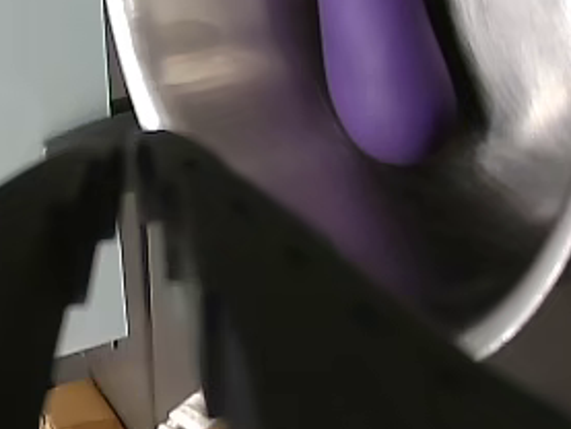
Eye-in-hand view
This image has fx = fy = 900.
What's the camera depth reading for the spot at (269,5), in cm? Approx. 32.5 cm
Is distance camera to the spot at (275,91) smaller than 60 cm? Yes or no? Yes
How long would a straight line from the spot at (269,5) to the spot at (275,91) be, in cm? Approx. 3.3 cm
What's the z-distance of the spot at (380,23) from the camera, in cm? Approx. 29.3 cm
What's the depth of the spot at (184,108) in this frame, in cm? Approx. 31.0 cm
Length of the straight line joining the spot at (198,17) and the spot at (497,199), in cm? Approx. 12.4 cm
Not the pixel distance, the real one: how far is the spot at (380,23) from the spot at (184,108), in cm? Approx. 7.5 cm
